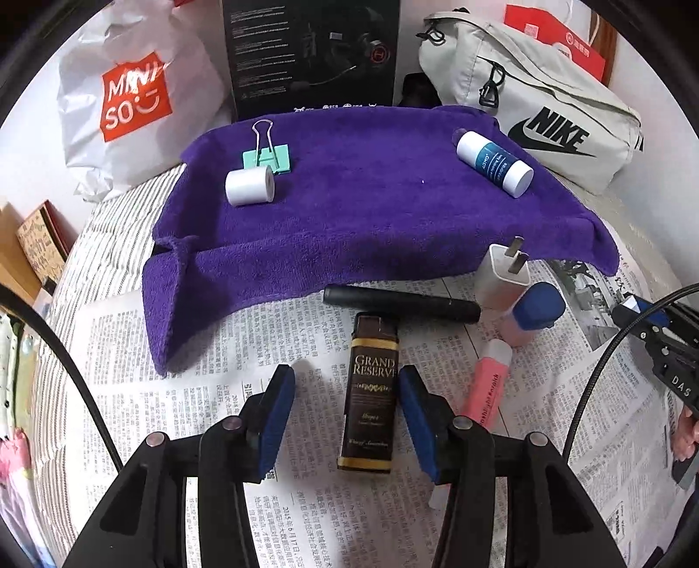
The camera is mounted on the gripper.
With left and right reversed by mistake, which of the white-and-blue bottle at (494, 164) or the mint binder clip would be picked as 'the one on the left'?
Answer: the white-and-blue bottle
An arrow drawn on the photo from the white roll to the blue-capped pink bottle at (531, 313) points which way horizontally, right or left?
Answer: right
If the camera focused exactly on the blue-capped pink bottle at (531, 313), would the white-and-blue bottle at (494, 164) be blurred because it lies behind the focus or in front of the focus?
Answer: behind the focus
To push the white-and-blue bottle at (494, 164) off the farther of the photo's left and right edges, which side of it do I poke, right or left?
Answer: right
